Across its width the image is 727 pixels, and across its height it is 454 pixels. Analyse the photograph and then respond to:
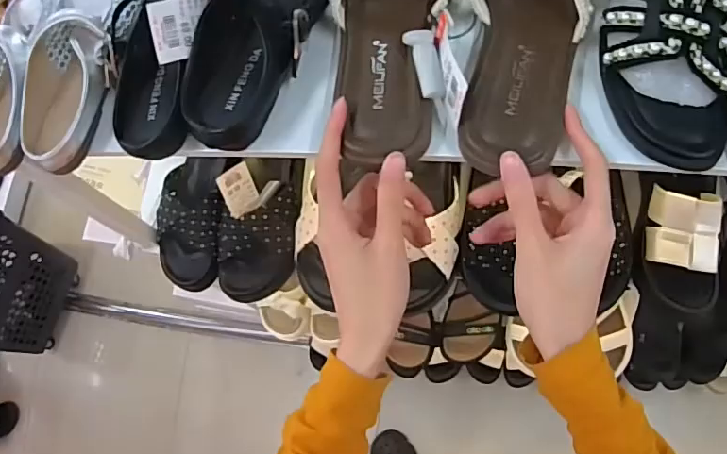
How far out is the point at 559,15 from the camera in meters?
0.38

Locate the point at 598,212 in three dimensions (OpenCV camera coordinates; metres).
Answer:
(0.143, -0.008, 0.335)

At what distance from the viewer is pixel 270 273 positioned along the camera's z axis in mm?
694

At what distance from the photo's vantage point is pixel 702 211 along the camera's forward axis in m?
0.55

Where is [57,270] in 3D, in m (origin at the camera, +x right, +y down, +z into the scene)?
(-0.948, 0.140, 1.623)

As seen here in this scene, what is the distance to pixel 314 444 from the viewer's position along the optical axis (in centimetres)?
37.7

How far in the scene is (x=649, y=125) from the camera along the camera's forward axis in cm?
34.2

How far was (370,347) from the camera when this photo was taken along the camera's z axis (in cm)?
37.5

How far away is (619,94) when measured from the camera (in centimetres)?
35.0

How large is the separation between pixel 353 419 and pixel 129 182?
2.445ft

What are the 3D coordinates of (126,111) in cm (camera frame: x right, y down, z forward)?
(-18.2, -8.7, 41.4)

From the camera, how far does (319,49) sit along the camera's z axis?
0.42m

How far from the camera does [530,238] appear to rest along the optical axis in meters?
0.34
